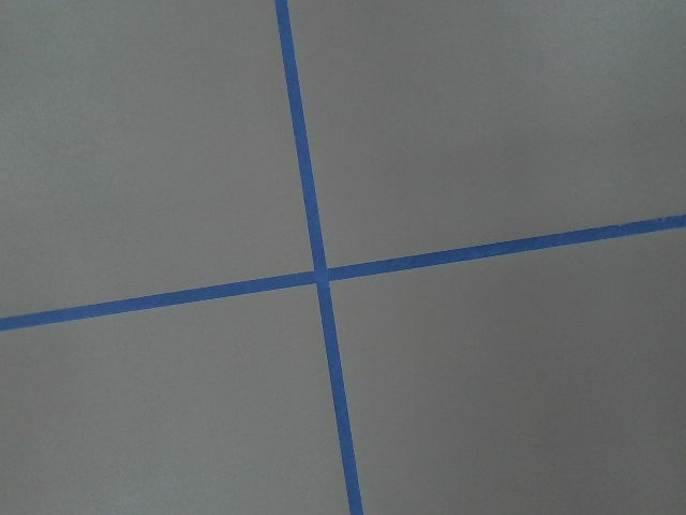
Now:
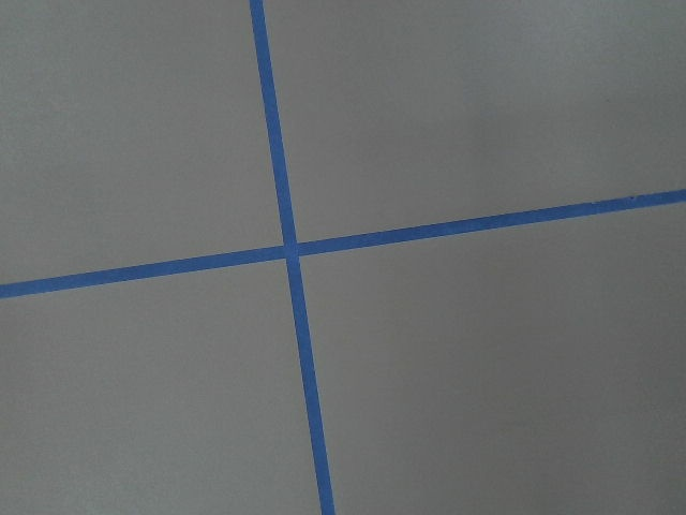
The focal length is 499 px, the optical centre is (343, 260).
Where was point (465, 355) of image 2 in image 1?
[493, 377]
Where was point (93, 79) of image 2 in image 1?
[136, 117]
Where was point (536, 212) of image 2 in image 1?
[562, 236]
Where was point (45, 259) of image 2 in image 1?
[92, 285]
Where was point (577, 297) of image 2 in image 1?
[605, 320]
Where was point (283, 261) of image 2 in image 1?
[314, 286]
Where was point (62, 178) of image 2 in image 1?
[108, 210]
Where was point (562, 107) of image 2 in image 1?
[586, 132]
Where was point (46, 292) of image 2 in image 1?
[93, 317]
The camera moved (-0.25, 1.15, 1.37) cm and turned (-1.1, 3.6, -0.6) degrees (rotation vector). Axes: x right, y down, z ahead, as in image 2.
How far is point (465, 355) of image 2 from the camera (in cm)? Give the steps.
In image 1: (493, 377)
Lens distortion: small
Corrected for the turn = (493, 377) rotated by (1.1, -3.6, 0.6) degrees = (458, 366)
Parallax in y = 366 - 355 = 11 px
Pixels from centre = 366 - 260 = 106 px
Depth = (focal length × move down - pixels from centre × move ahead) / parallax = (499 × 1.15 - 106 × 1.37) / 11 = (573.85 - 145.22) / 11 = 428.63 / 11 = 39.0 cm
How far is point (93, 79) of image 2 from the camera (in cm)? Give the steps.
In image 1: (136, 117)
Lens distortion: small
Corrected for the turn = (136, 117) rotated by (1.1, -3.6, 0.6) degrees = (98, 100)
Parallax in y = 100 - 79 = 21 px
Pixels from centre = 100 - 260 = -160 px
Depth = (focal length × move down - pixels from centre × move ahead) / parallax = (499 × 1.15 - (-160) × 1.37) / 21 = (573.85 - (-219.2)) / 21 = 793.05 / 21 = 37.8 cm
